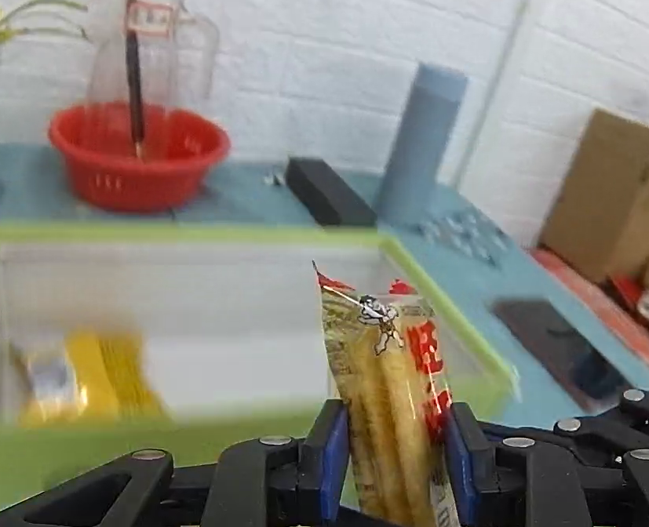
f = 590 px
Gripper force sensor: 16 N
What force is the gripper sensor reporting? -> 16 N
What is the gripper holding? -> A clear snack packet with red lettering.
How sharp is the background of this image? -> It is blurry.
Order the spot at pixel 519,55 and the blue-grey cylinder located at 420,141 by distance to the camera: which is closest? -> I'd say the blue-grey cylinder located at 420,141.
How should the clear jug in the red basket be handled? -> Lift it gently and keep it upright so it doesn't get knocked over.
